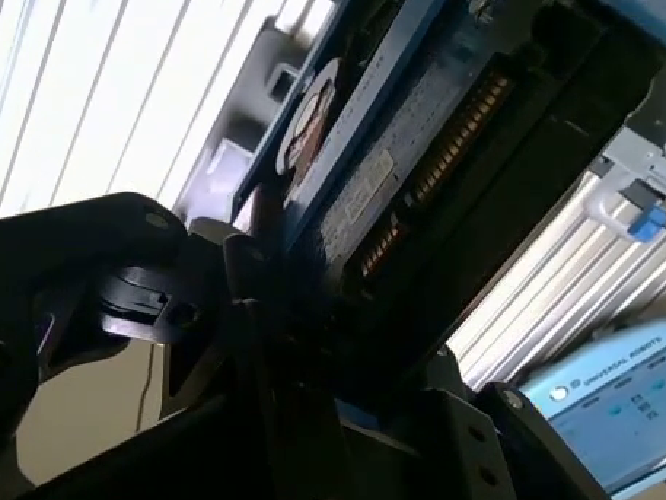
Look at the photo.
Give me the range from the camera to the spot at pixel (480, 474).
9 cm
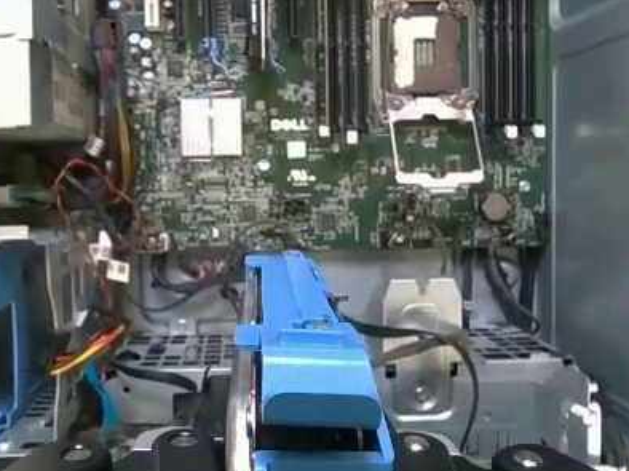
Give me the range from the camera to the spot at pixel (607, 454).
39 cm
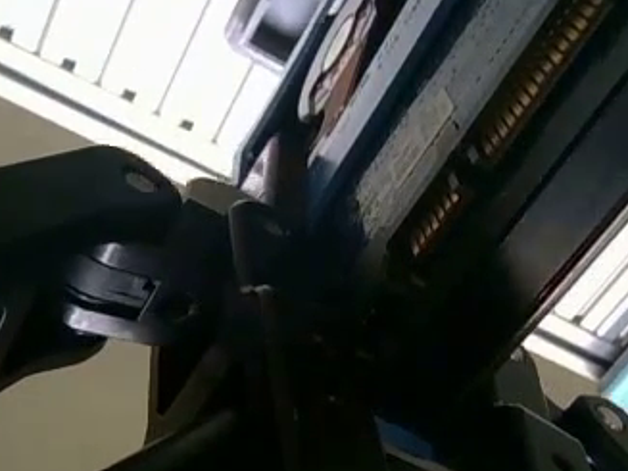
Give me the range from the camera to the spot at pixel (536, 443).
10 cm
